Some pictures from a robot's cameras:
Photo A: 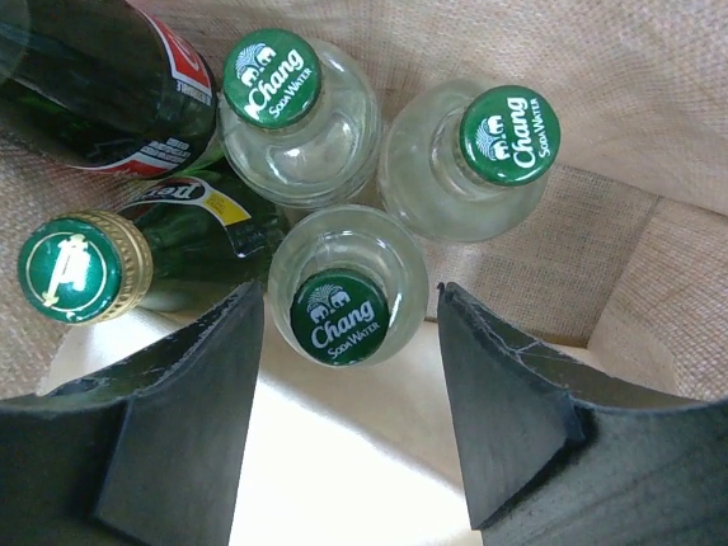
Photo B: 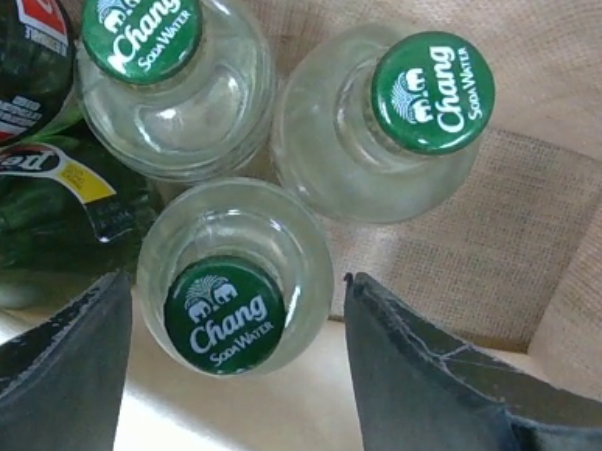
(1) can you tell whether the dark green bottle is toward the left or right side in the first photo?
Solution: left
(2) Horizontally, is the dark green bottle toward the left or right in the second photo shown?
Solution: left
